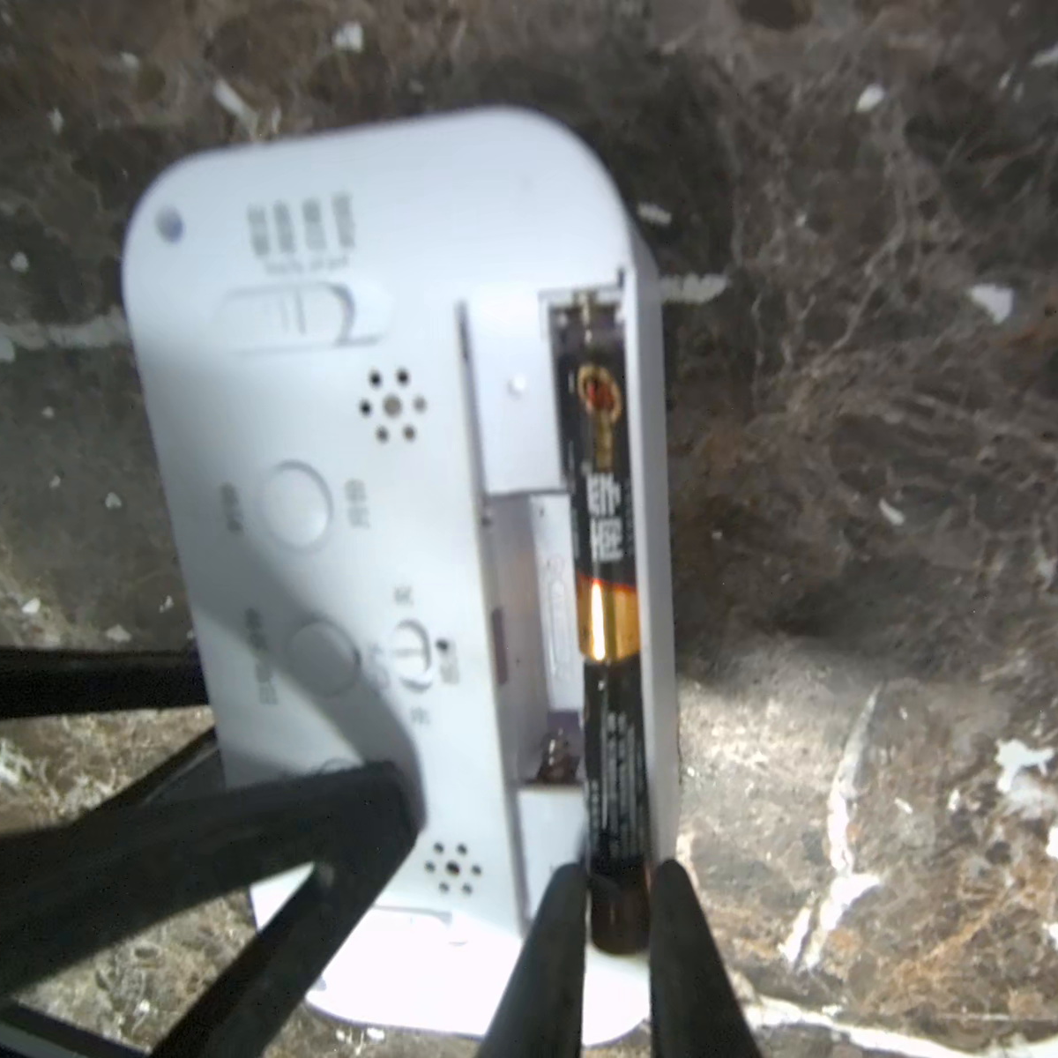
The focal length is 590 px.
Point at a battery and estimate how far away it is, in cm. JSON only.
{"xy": [589, 339], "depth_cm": 7.9}
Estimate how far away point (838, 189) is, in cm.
11.0
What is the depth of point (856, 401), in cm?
11.7
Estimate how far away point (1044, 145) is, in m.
0.104
